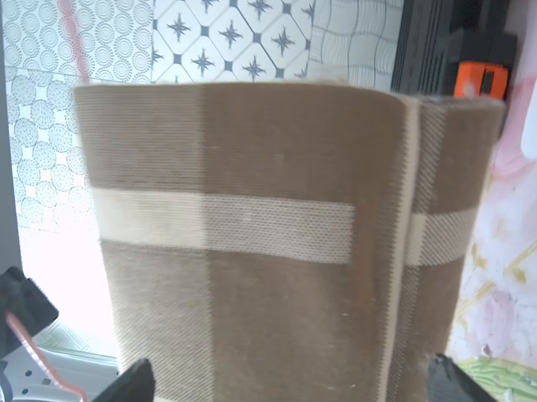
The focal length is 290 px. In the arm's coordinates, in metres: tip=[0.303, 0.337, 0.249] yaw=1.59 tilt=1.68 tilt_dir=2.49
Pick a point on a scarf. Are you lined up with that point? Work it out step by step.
Scarf: at (280, 224)
Going straight down, the gripper lands: right of the picture
Gap right in the picture ≈ 0.053 m (measured parallel to the ground, though from here the point appears left of the landing spot)
Gap up in the picture ≈ 0.047 m
Picture right, in the arm's axes = (cos(yaw), sin(yaw)) = (cos(1.59), sin(1.59)) = (-0.019, 1.000)
Picture up, in the arm's axes = (-sin(yaw), cos(yaw)) = (-1.000, -0.019)
Move = gap right · picture right + gap up · picture up = 0.053 · (-0.019, 1.000) + 0.047 · (-1.000, -0.019) = (-0.048, 0.052) m
Goal = tip + move = (0.303, 0.337) + (-0.048, 0.052) = (0.255, 0.389) m
Distance to move = √((-0.048)² + 0.052²) = 0.071 m
Lined up (within 0.02 m)? 0.071 ≥ 0.02, so no
